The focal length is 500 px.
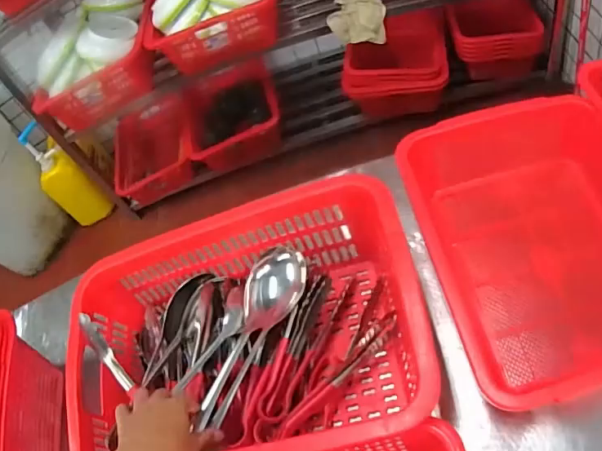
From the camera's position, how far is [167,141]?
2.252 meters

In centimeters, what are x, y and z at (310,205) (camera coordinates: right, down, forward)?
(1.2, -2.4, 63.0)

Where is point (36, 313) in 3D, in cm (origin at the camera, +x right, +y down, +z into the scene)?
(-52.5, 13.9, 87.7)

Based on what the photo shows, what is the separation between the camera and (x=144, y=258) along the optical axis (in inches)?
26.65

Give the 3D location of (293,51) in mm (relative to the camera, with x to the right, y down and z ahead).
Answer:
(-60, -730, 2020)

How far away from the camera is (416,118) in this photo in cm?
200.2

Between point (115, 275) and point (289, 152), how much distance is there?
136.7 centimetres

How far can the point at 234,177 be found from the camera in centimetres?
204.8

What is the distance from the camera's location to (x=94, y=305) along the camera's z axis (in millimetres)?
712

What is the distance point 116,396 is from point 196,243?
0.764 feet

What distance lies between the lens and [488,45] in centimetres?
172.6

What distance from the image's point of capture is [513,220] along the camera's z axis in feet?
2.241

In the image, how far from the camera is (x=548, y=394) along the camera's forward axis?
448mm

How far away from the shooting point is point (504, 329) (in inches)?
23.67
